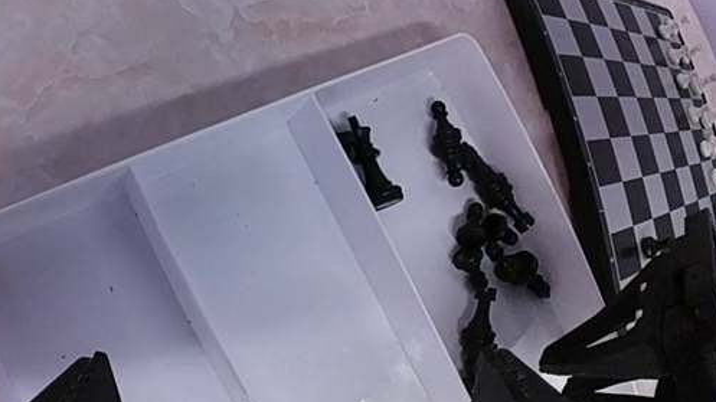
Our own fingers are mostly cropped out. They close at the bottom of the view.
Question: How far should you strafe to line up with the white tray near [213, 262]? Measure in centimeters. Tell me briefly.
Answer: Approximately 3.1 centimeters left.

Question: What's the forward offset of the white tray near [213, 262] from the fingertips along the tool axis? Measure in centimeters. Tell me briefly.
Answer: The white tray near [213, 262]: 9.8 centimeters.

